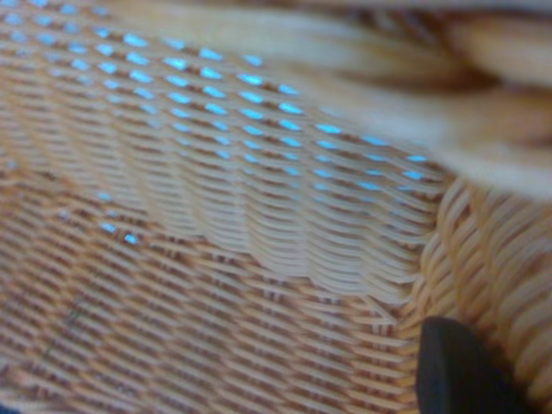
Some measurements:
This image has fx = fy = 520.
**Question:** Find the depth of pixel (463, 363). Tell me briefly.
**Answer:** 100 millimetres or so.

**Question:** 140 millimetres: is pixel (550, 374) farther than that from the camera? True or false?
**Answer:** False.

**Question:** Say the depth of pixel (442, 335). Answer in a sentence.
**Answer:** The depth is 111 millimetres.

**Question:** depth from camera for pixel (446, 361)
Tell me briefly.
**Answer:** 102 millimetres from the camera.

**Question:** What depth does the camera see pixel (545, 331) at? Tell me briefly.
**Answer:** Around 88 millimetres.

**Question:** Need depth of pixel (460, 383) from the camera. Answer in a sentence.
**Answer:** I'd say 93 millimetres.

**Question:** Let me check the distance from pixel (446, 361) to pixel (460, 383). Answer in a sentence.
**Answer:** That's roughly 8 millimetres.

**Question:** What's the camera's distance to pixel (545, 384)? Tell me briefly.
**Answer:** Maybe 85 millimetres.

